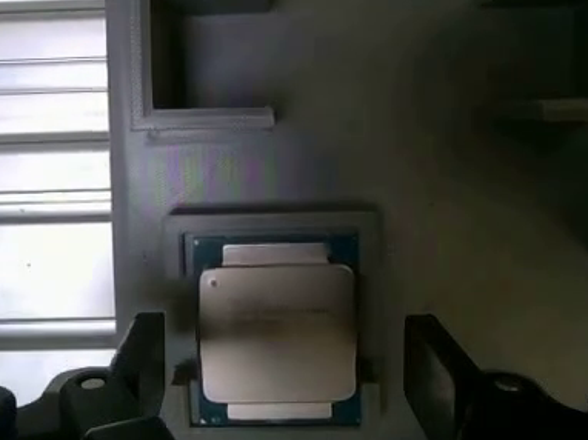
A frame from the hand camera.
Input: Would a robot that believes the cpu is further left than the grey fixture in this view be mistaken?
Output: No
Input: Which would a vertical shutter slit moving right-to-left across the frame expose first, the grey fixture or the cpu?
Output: The grey fixture
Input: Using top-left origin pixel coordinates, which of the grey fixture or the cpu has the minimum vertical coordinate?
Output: The grey fixture
